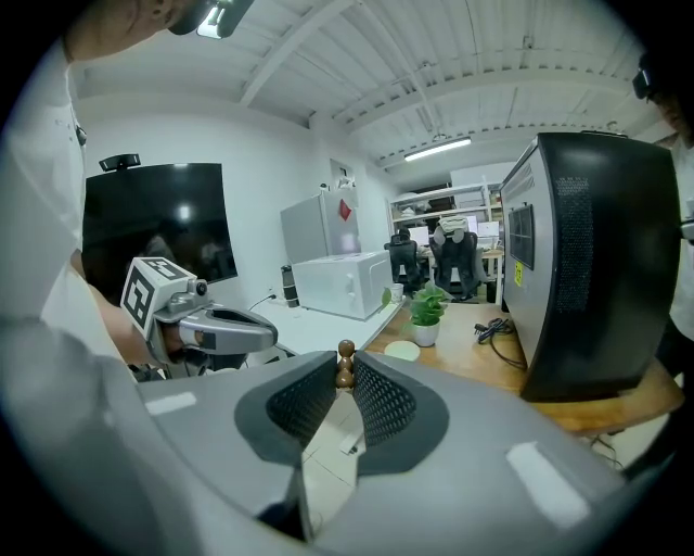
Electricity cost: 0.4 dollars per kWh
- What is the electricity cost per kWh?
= 0.4 dollars
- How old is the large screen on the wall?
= The photo can't show how old the screen is.
- What's the camera's distance to the spot @ (x=397, y=292), in m?
= 0.77
- Find which of point (x=463, y=238) and point (x=245, y=293) lies farther from the camera.
= point (x=463, y=238)
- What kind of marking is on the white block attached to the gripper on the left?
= Black and white square marker patterns
- If you stretched a string from point (x=463, y=238) straight to the spot @ (x=397, y=292), how long would it be, in m?
= 1.19
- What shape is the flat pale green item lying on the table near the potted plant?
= Round
